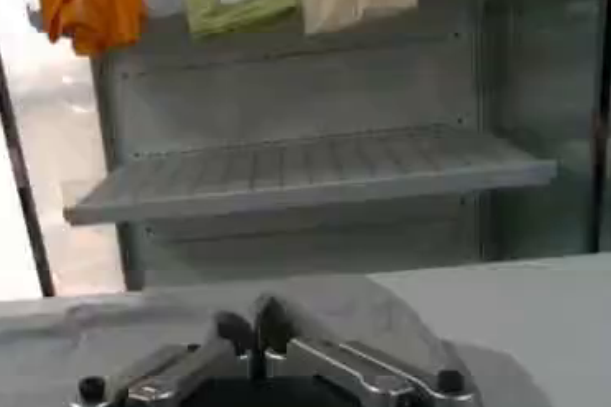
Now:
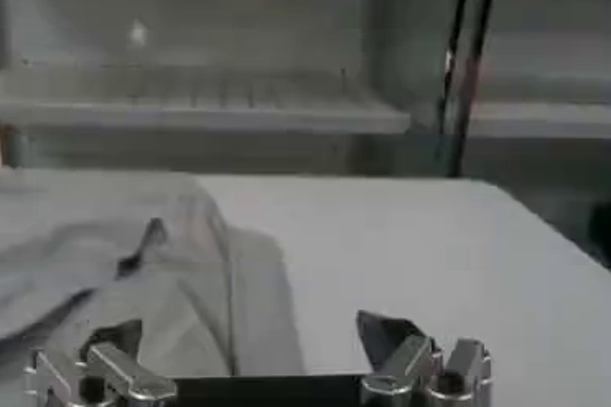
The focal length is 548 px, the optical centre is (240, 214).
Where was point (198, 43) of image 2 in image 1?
[304, 115]
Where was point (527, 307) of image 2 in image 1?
out of view
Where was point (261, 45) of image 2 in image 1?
[369, 107]
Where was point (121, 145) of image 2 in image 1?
[237, 226]
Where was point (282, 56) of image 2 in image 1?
[393, 116]
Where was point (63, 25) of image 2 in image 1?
[171, 117]
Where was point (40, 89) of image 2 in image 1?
[159, 183]
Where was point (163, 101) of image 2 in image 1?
[284, 180]
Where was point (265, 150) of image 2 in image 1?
[387, 214]
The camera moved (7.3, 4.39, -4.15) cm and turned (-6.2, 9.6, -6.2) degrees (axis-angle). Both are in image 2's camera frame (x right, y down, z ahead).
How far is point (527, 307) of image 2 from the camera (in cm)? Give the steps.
Match in image 1: out of view, so can't triangulate
Estimated depth ≈ 33.5 cm
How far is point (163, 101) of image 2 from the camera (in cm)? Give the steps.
Match in image 1: (284, 180)
Lens distortion: small
Corrected for the turn = (284, 180) rotated by (6.2, -9.6, 6.2) degrees = (199, 120)
Shift in x = 199 − 163 = 36 px
Pixels from centre = 199 − 240 = -41 px
Depth = (focal length × move right − pixels from centre × move ahead) ÷ shift = (548 × 7.3 − (-41) × (-4.15)) ÷ 36 = (4000.4 − 170.15) ÷ 36 = 3830.25 ÷ 36 = 106.4 cm
